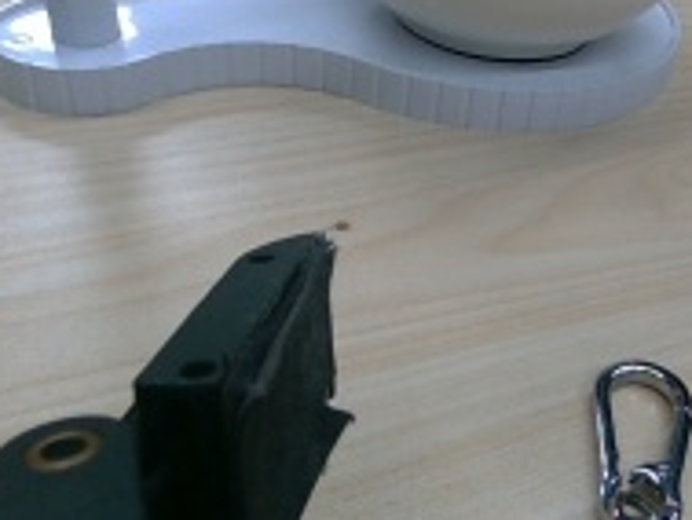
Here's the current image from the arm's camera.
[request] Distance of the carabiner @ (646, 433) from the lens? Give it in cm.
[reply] The camera is 16.8 centimeters from the carabiner @ (646, 433).
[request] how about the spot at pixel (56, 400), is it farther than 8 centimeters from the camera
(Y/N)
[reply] Y.
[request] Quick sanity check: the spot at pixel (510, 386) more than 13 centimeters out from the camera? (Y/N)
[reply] Y.
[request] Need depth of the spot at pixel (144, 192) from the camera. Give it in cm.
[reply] About 22.7 centimeters from the camera.
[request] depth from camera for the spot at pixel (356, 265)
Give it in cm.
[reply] Depth: 20.6 centimeters.
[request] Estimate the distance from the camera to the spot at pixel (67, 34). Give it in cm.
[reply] About 25.8 centimeters from the camera.
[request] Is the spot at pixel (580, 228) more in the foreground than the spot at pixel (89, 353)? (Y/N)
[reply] N.
